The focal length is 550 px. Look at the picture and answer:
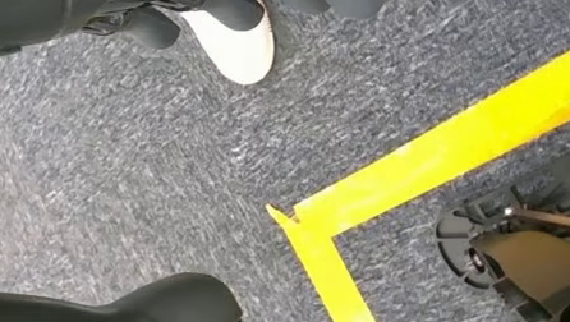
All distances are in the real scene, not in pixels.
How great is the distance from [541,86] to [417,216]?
0.198 metres

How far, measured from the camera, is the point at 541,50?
575 mm

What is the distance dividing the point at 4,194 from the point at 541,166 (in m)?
0.950

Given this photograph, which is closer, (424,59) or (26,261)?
(424,59)

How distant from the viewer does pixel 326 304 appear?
752 mm

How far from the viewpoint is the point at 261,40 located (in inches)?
27.85

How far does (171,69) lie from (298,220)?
290 mm

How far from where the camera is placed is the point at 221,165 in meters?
0.794

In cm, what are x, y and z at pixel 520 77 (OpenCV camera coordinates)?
(24.2, -8.7, 58.8)

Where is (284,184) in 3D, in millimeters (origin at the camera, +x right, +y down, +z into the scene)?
(-3, 32, 751)

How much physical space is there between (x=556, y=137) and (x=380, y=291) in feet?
0.913

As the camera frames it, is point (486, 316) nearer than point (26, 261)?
Yes

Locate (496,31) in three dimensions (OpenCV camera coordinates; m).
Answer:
(0.220, -0.136, 0.591)

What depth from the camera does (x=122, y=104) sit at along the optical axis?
866mm

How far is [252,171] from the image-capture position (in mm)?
772

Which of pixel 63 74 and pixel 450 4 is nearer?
pixel 450 4

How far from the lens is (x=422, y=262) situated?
678mm

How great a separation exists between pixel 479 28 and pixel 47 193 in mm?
785

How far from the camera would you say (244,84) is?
749mm

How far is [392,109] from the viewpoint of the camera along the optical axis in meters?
0.660

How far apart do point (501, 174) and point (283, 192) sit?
275mm
